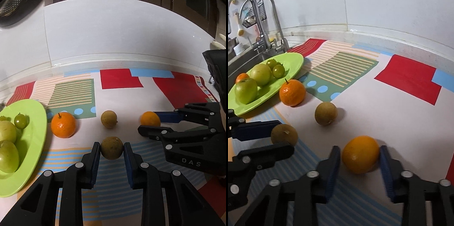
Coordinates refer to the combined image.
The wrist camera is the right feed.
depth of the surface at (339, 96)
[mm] It's roughly 191 mm from the lens.
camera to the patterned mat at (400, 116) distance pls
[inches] I'd estimate 5.9 in.
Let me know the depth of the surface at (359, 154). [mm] Its depth is about 101 mm.
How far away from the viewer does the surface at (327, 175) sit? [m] Maybe 0.081 m.
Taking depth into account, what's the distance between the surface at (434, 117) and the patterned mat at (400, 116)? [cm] About 4.6 cm, straight-line.
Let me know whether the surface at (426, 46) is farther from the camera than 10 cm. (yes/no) yes
